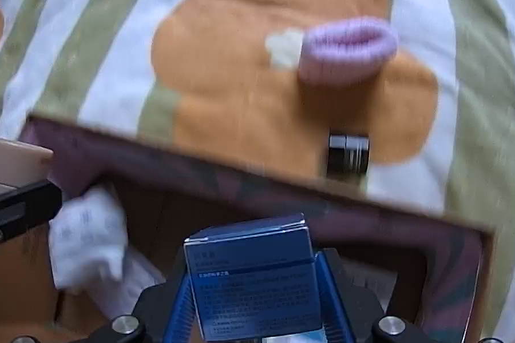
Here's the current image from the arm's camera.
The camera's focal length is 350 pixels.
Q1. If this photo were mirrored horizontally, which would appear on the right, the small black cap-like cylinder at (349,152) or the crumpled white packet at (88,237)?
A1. The crumpled white packet.

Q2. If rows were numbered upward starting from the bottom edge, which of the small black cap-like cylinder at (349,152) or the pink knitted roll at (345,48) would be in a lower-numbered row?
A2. The small black cap-like cylinder.

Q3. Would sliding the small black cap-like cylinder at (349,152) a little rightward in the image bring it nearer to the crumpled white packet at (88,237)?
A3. No.

